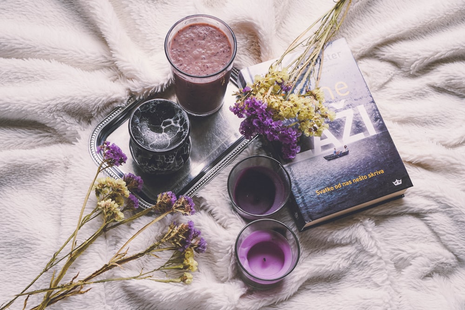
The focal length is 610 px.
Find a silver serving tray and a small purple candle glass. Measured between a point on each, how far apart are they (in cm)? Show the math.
Silver serving tray: pixel (203, 150), depth ≈ 78.3 cm
Small purple candle glass: pixel (266, 253), depth ≈ 75.9 cm
Gap in the image plane ≈ 15.1 cm
Depth gap = 78.3 − 75.9 = 2.4 cm
Distance = √(gap in the image plane² + depth gap²) = √(15.1² + 2.4²) = 15.3 cm
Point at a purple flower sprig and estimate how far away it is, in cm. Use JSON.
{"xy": [266, 125], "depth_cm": 68.9}
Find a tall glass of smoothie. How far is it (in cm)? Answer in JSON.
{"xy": [201, 62], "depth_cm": 73.0}
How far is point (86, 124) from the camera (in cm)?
78.0
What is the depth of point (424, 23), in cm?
82.4
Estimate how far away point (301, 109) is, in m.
0.680
